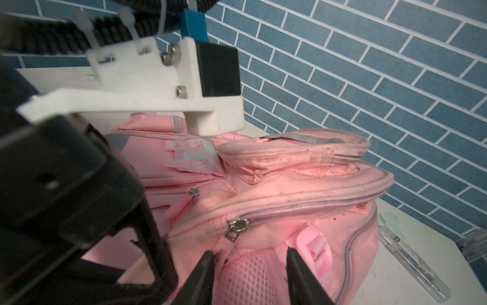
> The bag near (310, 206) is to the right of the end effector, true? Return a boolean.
true
